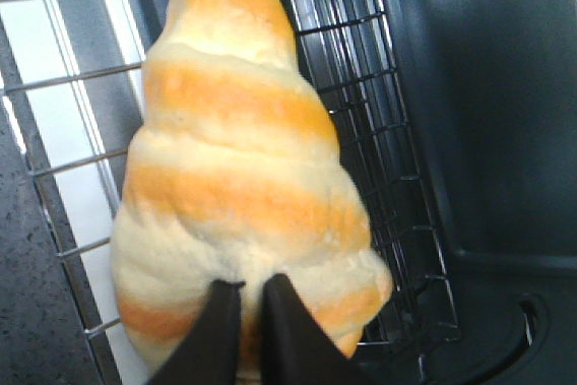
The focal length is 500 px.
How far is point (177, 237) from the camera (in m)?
0.116
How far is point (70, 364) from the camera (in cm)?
20.7
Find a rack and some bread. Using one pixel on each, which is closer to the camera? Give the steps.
Rack: at (374, 102), depth ≈ 28.8 cm
Bread: at (233, 152), depth ≈ 11.8 cm
Compare the depths: 11.8 < 28.8
Closer to the camera: bread
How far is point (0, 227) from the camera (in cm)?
19.4
